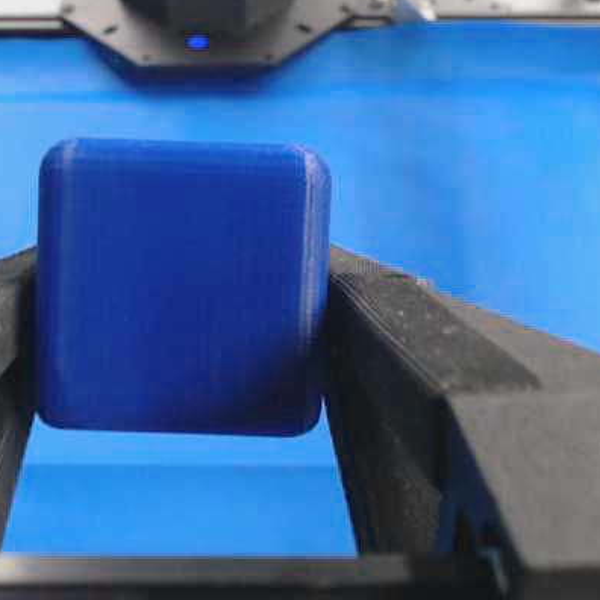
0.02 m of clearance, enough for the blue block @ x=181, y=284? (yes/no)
No
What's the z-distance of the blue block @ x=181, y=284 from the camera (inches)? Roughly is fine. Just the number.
5
